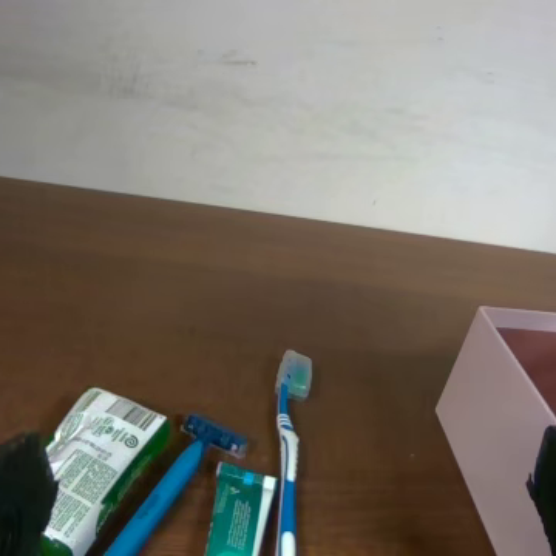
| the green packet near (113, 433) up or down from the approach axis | Down |
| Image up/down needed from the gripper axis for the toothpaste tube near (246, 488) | Down |
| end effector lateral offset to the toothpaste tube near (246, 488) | Left: 28 millimetres |
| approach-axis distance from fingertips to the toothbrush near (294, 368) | 224 millimetres |
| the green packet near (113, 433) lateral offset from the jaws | Left: 96 millimetres |
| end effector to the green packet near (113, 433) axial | 128 millimetres |
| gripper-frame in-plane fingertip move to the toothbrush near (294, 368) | Left: 3 millimetres, down: 144 millimetres |
